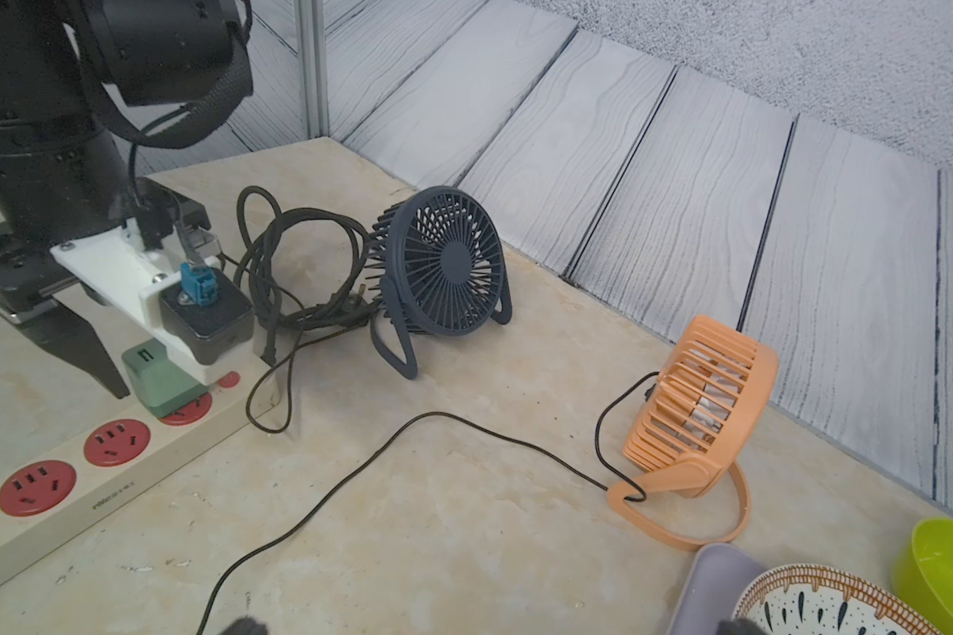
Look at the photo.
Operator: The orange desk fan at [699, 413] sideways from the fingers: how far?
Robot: right by 5.5in
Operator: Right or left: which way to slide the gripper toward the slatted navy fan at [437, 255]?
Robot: left
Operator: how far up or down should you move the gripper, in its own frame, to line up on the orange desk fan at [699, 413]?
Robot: down by 3.7in
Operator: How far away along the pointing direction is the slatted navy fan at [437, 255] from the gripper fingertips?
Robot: 13.6in
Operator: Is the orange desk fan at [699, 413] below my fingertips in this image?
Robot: no
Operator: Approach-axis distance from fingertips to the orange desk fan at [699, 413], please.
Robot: 8.6in
